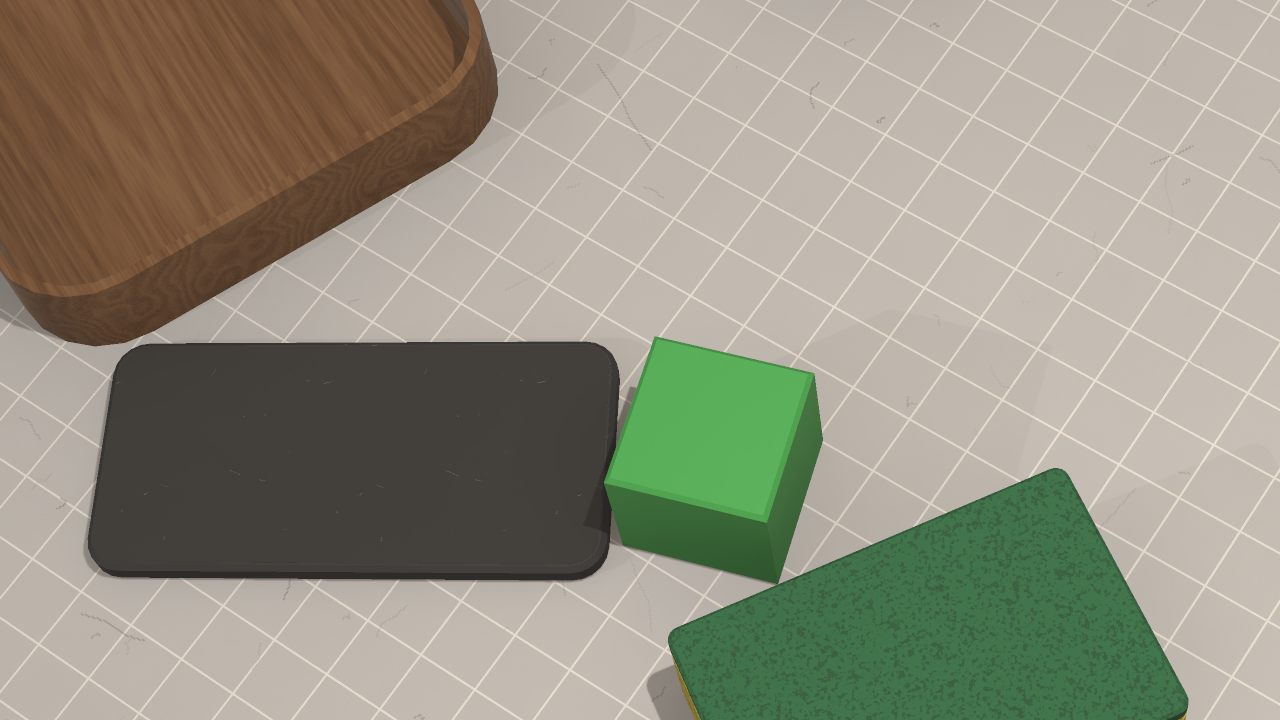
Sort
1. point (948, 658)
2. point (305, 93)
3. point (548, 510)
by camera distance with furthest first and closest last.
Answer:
point (305, 93), point (548, 510), point (948, 658)

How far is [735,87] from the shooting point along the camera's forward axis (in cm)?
80.4

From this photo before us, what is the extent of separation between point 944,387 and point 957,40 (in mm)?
115

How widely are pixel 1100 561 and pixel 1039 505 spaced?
22mm

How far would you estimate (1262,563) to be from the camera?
2.357ft

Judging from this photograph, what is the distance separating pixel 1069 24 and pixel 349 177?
21.7 centimetres

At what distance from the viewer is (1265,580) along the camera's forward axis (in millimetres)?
716

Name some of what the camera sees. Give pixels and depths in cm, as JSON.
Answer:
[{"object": "phone", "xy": [357, 461], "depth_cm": 75.4}]

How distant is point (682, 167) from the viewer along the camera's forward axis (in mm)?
794

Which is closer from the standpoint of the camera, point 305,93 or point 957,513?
point 957,513

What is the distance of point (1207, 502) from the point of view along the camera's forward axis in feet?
2.388

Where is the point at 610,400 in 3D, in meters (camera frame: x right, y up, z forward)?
(-0.008, -0.011, 0.753)

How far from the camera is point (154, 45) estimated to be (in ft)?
2.729

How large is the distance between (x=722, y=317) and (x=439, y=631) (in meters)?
0.121

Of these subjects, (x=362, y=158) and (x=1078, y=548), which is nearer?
(x=1078, y=548)

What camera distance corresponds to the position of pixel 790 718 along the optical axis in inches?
26.59

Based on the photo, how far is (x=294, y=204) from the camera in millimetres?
778

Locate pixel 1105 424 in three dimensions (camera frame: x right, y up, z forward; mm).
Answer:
(127, -18, 742)
